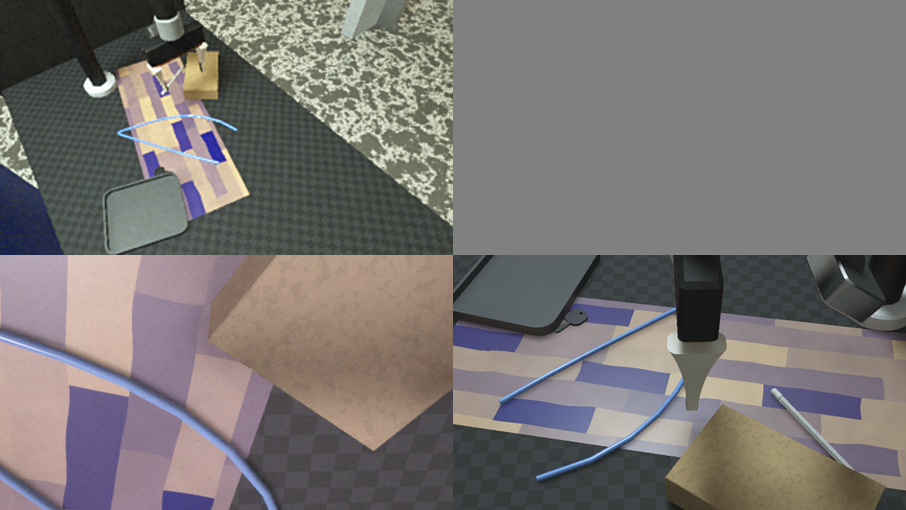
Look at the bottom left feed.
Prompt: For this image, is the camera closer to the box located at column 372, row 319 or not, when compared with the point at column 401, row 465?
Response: Yes

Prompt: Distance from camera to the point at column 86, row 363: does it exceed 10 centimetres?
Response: Yes

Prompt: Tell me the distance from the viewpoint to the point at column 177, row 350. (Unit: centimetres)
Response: 20.5

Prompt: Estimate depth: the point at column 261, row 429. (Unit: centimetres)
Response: 23.3

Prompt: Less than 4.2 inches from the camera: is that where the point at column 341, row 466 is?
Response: No

